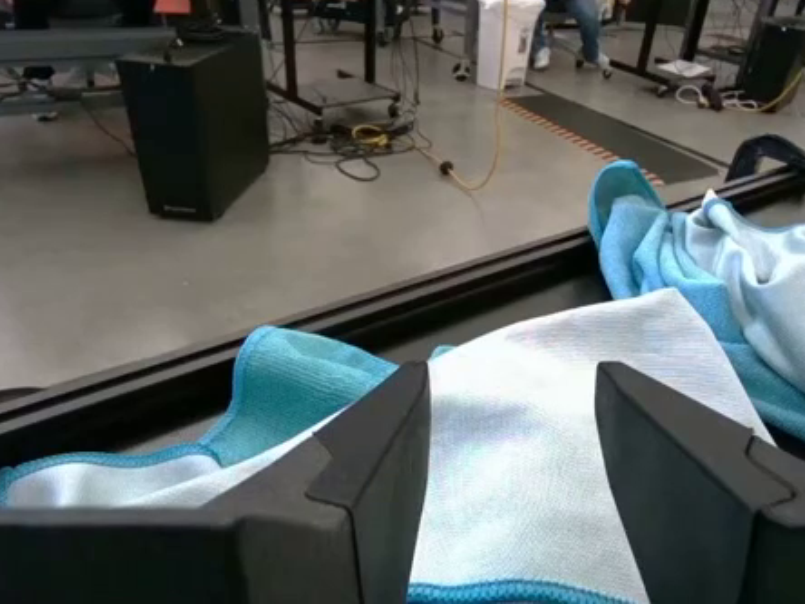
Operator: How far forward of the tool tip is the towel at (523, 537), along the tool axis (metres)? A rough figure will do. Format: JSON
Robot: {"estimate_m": 0.04}
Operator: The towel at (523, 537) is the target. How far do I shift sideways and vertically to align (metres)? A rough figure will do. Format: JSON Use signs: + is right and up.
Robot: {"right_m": 0.01, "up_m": -0.07}
